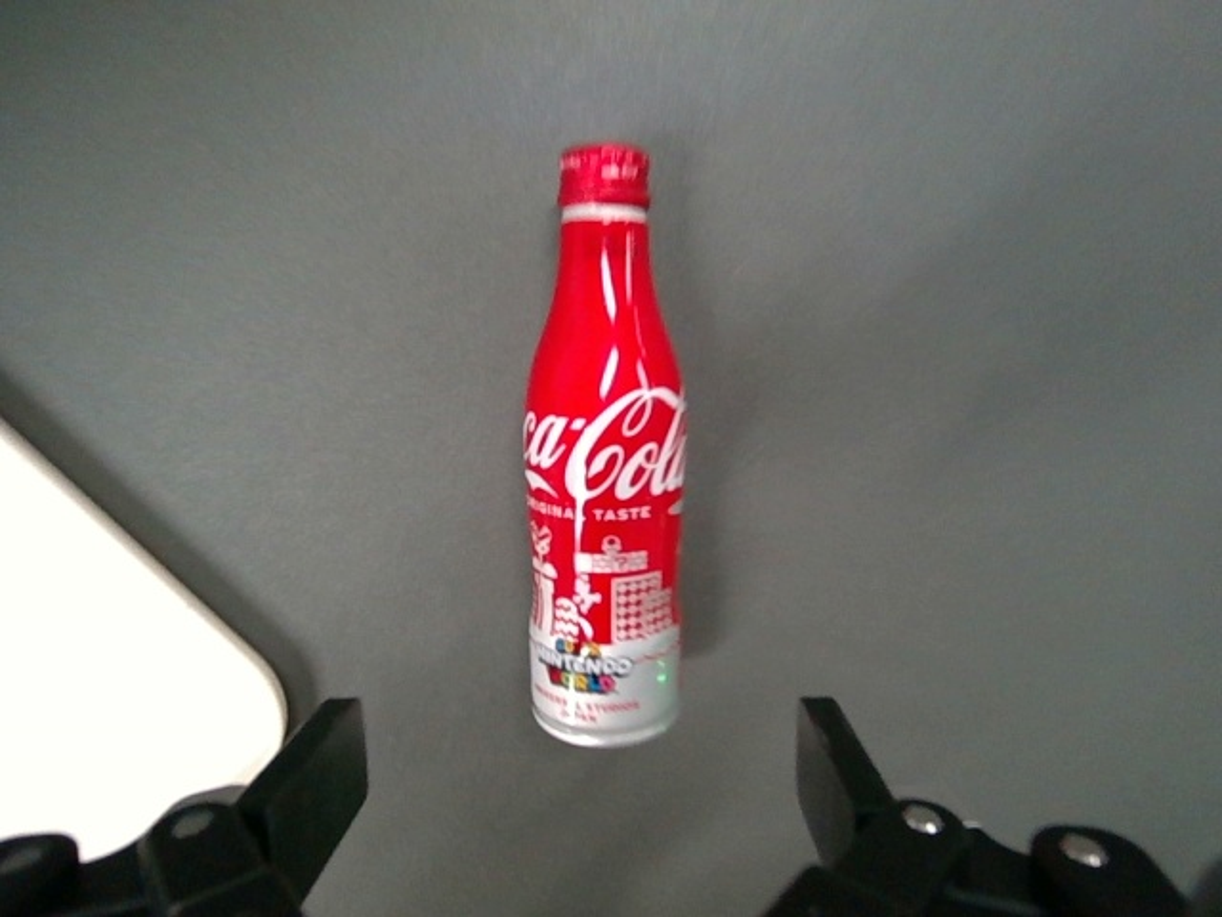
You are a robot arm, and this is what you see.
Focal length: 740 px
> Would you mind estimating how wide the bottle is? [centimetres]
4.9
> Tell me how long the bottle is, end to end. [centimetres]
17.9
